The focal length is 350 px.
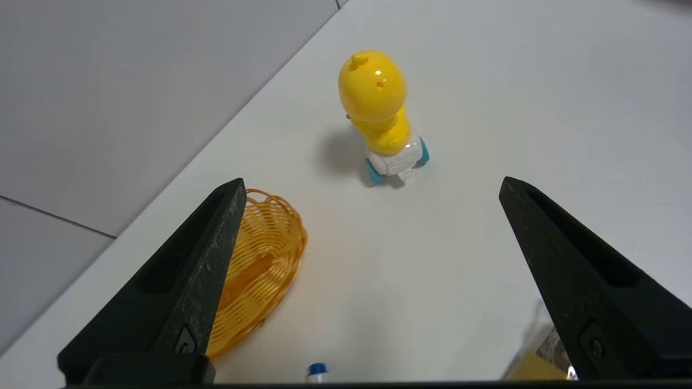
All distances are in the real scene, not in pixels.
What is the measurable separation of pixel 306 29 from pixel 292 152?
7.02 inches

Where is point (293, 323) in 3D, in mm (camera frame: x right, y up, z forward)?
(-43, -115, 305)

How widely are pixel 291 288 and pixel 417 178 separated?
6.16 inches

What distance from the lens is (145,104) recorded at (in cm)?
35.1

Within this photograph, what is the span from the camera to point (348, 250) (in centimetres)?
32.1

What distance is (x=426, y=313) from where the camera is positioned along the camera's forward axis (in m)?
0.280

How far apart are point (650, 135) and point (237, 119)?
0.414m

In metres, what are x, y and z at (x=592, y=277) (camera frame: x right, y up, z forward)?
(0.055, -0.019, 0.076)

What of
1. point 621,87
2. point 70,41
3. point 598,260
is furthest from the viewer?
point 621,87

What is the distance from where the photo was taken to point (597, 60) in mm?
331

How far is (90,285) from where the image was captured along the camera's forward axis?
396 millimetres

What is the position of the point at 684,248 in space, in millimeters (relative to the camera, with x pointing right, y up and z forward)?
(252, -42, 255)

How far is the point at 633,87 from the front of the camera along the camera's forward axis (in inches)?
12.26

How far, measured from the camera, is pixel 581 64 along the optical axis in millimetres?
334

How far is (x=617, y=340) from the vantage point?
0.069m

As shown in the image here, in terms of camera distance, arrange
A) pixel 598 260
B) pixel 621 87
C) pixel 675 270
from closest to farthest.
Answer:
pixel 598 260
pixel 675 270
pixel 621 87

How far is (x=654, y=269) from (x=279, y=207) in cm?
29.4

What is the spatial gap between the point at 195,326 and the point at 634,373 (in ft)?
0.293

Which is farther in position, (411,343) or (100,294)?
(100,294)

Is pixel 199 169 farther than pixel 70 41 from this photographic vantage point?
Yes

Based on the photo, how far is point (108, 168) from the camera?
361 millimetres

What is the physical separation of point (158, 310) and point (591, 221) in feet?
1.032
